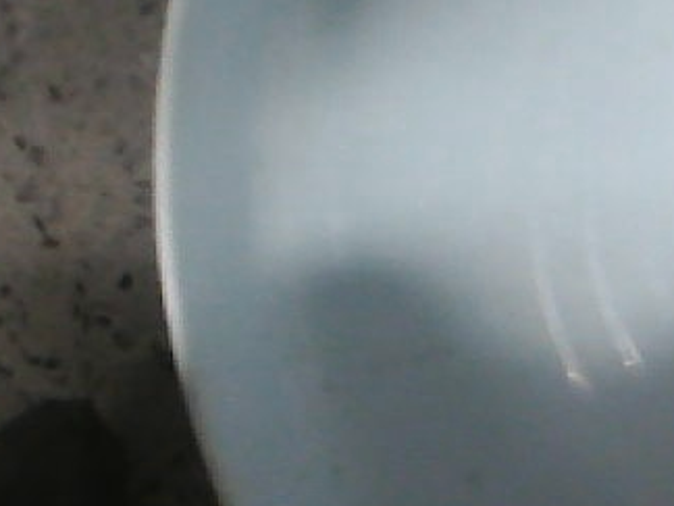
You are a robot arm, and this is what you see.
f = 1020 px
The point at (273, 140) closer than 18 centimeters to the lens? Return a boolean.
True
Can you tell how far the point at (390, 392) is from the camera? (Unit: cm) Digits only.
12.4
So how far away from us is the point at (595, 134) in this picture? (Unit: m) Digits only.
0.122
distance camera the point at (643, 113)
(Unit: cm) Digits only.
12.1
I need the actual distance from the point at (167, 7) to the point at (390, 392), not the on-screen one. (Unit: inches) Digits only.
2.1
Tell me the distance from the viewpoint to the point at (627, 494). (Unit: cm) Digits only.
12.5
